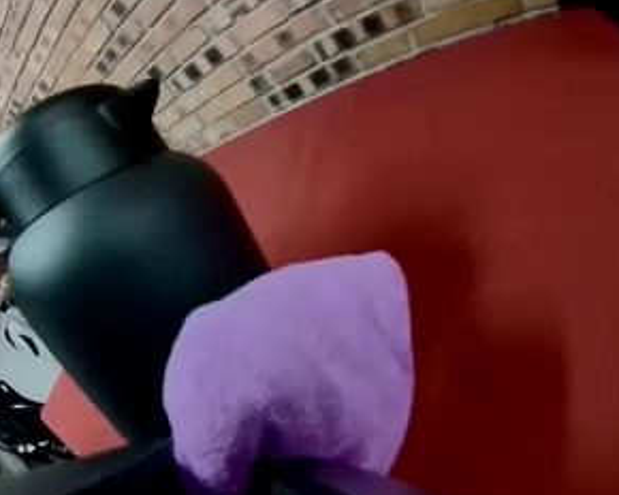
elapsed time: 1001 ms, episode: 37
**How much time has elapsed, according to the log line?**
The elapsed time is 1001 ms.

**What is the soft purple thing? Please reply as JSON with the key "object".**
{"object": "cloth"}

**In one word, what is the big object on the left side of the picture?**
Jug

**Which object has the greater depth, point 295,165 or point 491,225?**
point 295,165

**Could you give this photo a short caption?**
Gripper holding cloth near a jug

